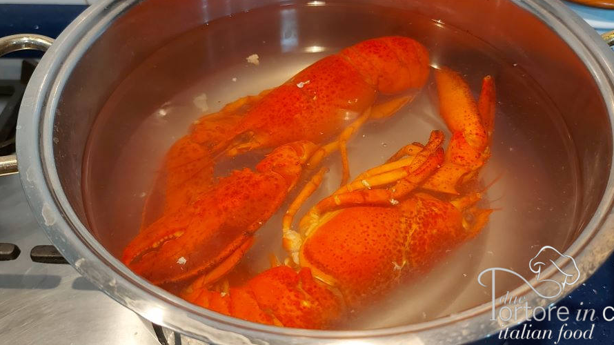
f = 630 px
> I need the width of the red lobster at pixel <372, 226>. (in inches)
3.3 inches
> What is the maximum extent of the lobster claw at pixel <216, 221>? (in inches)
5.1 inches or so.
